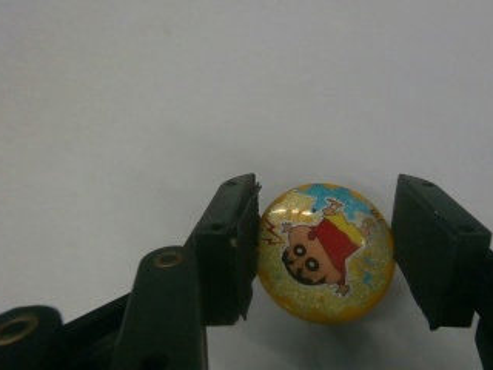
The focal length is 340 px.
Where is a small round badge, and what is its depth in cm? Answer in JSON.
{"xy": [325, 238], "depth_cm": 8.7}
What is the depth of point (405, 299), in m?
0.122
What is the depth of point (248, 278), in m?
0.082
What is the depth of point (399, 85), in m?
0.176
